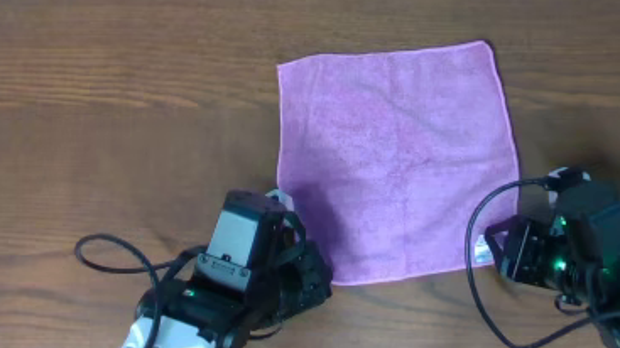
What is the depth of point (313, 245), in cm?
78.4
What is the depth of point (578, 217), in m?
0.694
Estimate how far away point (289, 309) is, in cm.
78.1
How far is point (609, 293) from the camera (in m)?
0.695
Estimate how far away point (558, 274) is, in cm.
77.3
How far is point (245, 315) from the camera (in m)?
0.651
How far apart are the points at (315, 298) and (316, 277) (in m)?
0.021
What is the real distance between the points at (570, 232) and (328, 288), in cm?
24.7
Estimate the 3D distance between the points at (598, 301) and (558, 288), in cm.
8.8
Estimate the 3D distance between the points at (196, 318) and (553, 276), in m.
0.356
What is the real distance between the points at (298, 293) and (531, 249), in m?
0.242
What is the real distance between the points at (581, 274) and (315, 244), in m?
0.268
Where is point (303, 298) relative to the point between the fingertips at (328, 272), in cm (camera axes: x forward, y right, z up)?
-10.2, -1.4, -1.0
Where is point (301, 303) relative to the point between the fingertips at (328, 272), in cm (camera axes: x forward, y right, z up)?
-10.1, -1.6, -1.5
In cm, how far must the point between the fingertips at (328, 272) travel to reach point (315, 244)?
10.4
